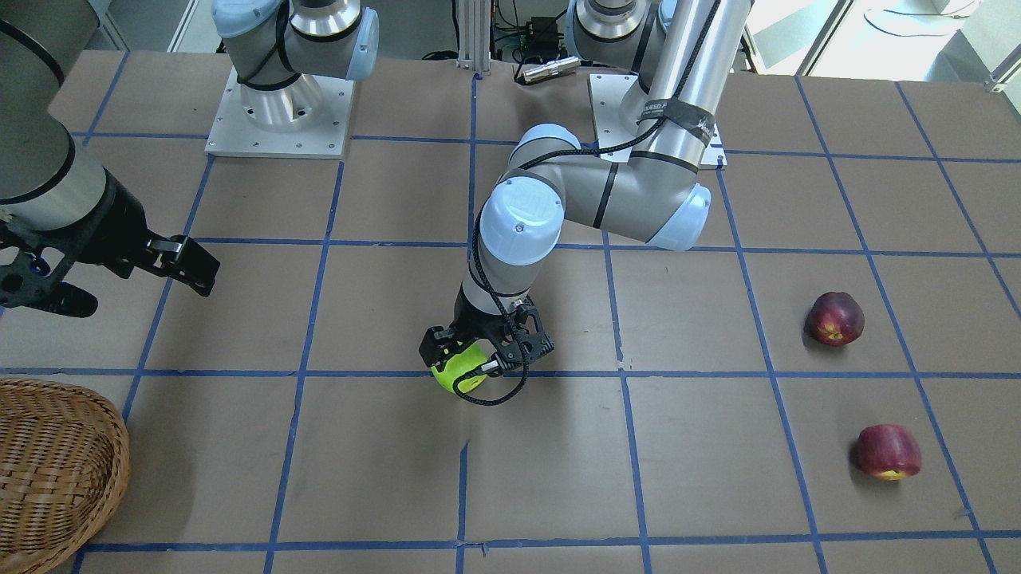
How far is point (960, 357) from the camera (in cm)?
90.5
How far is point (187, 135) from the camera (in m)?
1.07
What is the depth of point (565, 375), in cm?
86.0
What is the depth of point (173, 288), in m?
0.90
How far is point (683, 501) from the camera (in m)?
0.78
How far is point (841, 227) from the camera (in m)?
1.03
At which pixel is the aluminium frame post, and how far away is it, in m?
(473, 23), 1.099 m
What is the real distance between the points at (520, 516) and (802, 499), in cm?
39.8
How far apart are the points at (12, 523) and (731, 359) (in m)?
1.01
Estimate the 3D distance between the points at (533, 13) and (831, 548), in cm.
223.2
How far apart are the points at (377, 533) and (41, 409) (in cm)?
49.1
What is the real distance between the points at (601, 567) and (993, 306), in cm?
81.6
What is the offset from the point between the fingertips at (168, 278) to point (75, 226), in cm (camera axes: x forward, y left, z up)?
-15.4, -2.0, 3.9
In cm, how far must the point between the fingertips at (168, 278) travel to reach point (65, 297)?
17.4
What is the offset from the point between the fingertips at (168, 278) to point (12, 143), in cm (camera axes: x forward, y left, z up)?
-24.0, -4.6, 8.3
